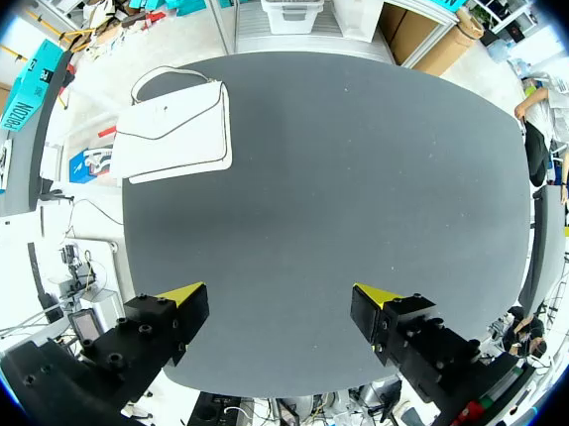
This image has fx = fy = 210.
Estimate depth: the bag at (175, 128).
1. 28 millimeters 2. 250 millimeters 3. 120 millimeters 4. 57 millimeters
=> 2
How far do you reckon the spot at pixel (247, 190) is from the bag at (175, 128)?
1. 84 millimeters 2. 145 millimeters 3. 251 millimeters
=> 2
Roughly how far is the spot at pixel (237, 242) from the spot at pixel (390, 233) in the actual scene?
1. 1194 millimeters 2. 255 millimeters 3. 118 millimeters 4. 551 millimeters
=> 2
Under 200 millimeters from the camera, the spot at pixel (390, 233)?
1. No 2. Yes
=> 1
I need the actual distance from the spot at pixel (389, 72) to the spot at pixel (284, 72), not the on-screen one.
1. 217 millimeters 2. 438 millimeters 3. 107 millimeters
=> 1
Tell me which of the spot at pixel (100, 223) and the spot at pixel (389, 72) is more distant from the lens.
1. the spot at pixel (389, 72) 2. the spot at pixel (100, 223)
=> 2
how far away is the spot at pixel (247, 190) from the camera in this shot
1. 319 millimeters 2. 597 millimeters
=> 1
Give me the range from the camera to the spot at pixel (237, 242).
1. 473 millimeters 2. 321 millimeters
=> 2
